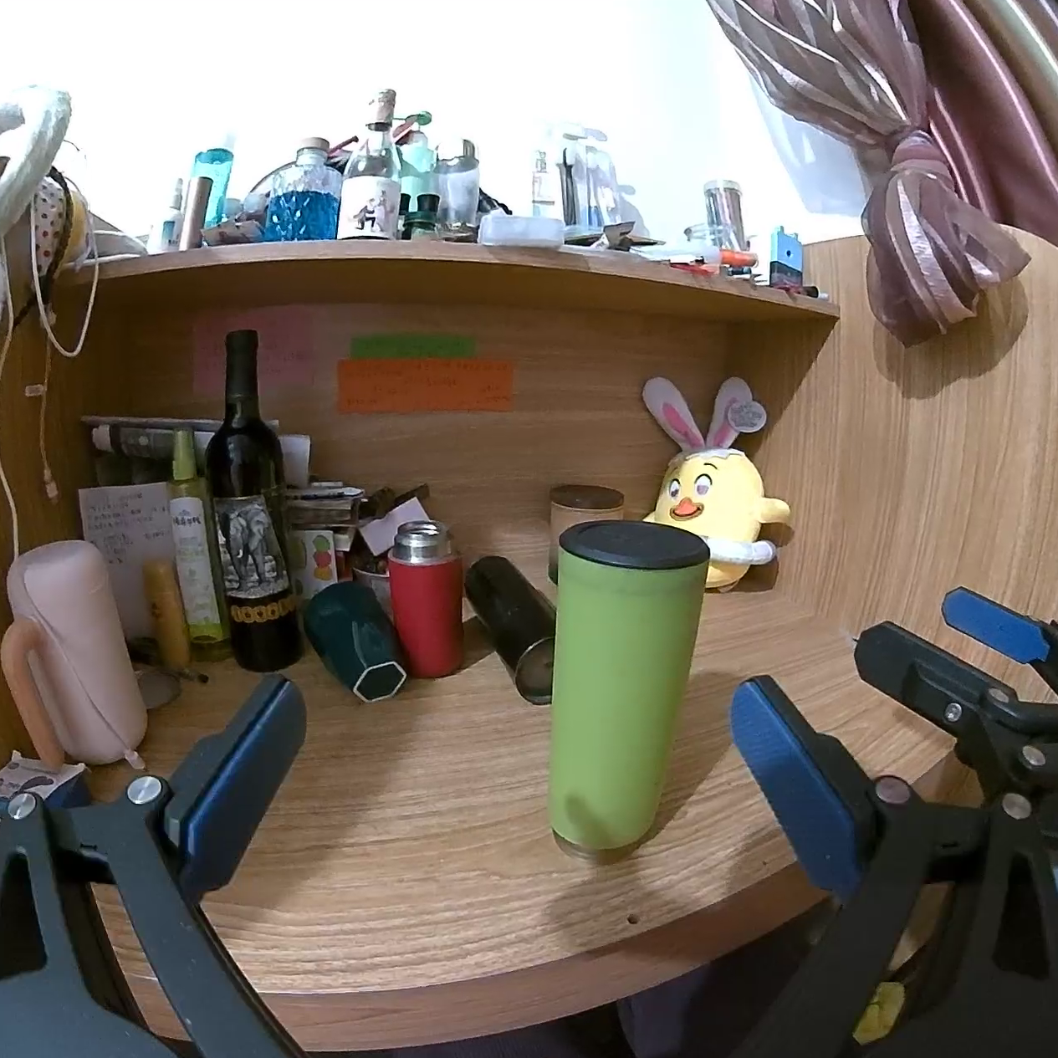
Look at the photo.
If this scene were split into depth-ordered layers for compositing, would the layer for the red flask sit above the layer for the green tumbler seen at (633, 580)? No.
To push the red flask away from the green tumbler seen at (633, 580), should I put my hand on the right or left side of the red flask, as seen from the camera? Right.
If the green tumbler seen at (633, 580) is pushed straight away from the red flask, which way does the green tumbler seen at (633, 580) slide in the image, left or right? Right.
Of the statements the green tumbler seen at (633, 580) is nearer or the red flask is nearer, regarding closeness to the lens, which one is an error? The red flask is nearer.
